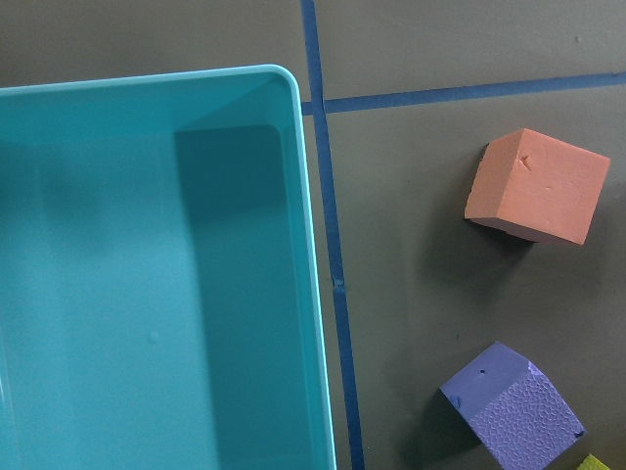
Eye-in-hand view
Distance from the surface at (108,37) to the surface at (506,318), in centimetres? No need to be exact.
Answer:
37 centimetres
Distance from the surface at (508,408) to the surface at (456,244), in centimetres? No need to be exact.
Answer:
12 centimetres
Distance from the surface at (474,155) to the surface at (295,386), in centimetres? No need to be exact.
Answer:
23 centimetres
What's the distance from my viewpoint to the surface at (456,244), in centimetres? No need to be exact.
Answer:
36 centimetres
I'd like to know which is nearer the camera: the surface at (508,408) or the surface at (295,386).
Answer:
the surface at (508,408)
